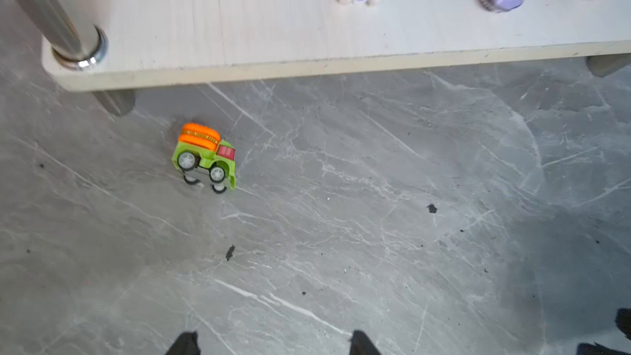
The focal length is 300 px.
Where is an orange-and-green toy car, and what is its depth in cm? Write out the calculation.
Location: (203, 150)
Edge pixels: (175, 148), (235, 167)
Apparent span = sqrt((235 - 175)^2 + (167 - 148)^2) = 63 px
Real span: about 4.5 cm
Depth = focal length * real span / apparent span = 300 * 4.5 / 63 = 21.4 cm
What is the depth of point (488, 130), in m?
0.275
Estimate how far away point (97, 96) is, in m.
0.218
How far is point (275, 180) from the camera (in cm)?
24.2
